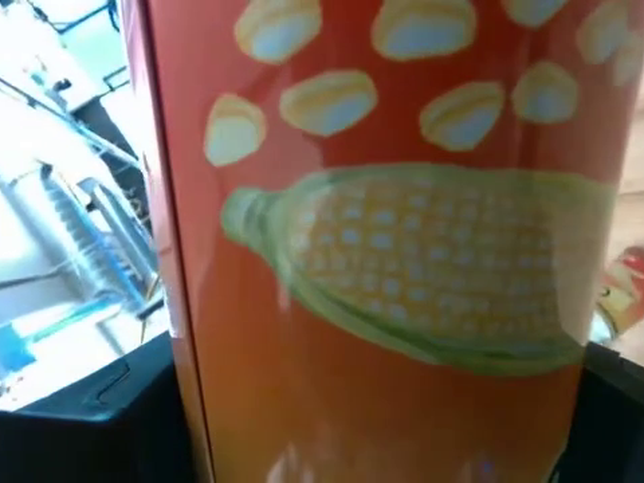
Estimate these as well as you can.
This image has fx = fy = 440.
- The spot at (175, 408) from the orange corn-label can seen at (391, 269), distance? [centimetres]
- That's roughly 4.4 cm.
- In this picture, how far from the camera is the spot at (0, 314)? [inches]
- Approximately 102.3 in.
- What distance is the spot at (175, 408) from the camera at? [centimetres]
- The depth is 7.2 cm.
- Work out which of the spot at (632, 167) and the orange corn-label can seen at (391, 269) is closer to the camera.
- The orange corn-label can seen at (391, 269) is closer to the camera.
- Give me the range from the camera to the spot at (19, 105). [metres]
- Its depth is about 3.263 m.
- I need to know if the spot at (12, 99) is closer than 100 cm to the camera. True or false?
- false
